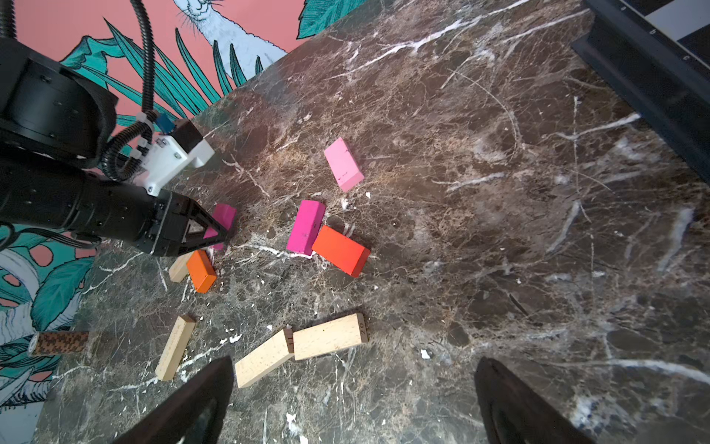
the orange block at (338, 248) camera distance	26cm.
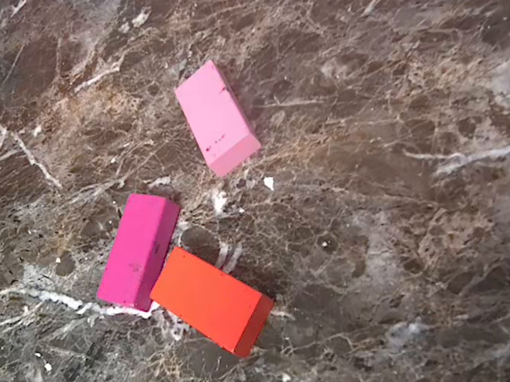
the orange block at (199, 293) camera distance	26cm.
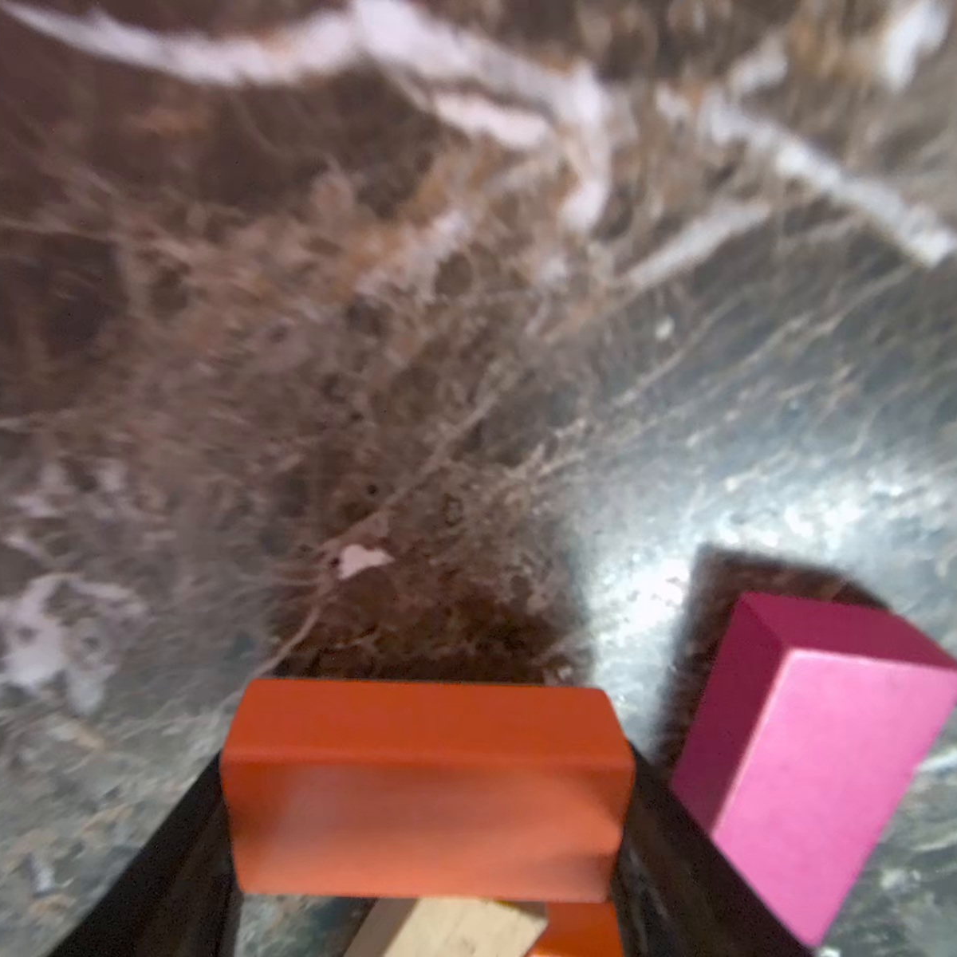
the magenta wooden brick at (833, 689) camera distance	8cm.
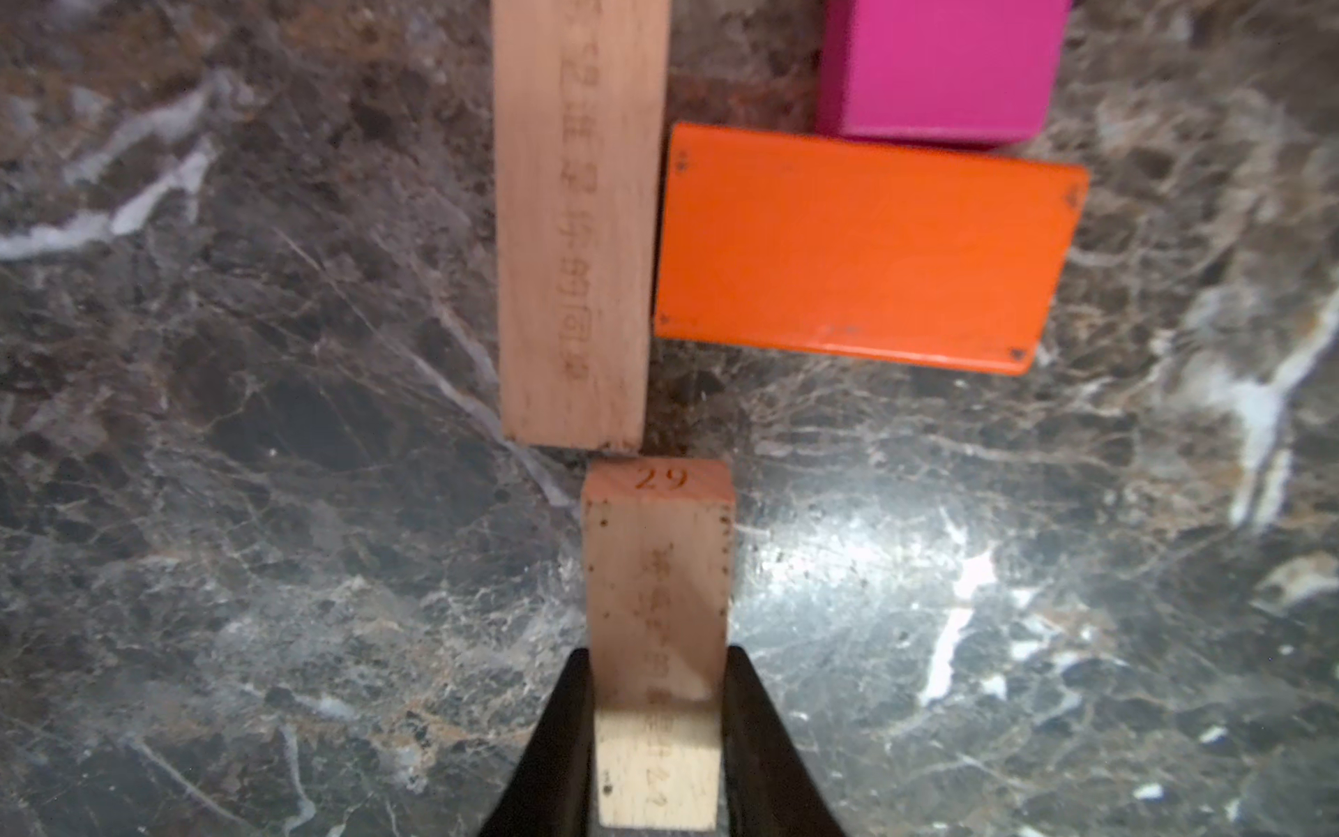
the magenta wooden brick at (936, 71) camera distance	6cm.
